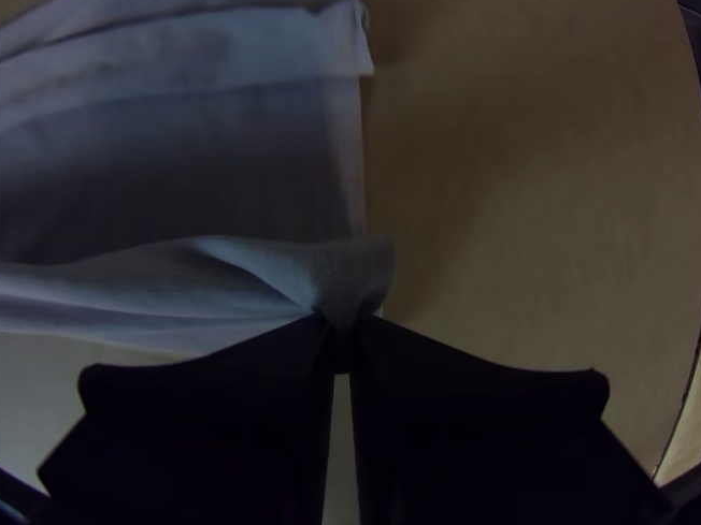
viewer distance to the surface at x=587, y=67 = 16 cm.
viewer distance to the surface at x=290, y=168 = 17 cm.
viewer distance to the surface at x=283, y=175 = 17 cm.
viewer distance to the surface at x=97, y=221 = 18 cm.
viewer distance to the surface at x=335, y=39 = 14 cm.
